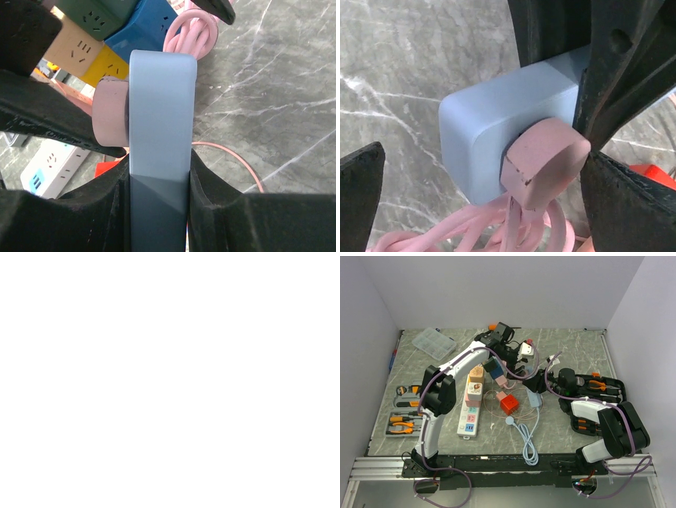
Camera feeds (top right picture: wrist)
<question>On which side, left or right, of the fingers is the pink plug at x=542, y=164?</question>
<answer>Right.</answer>
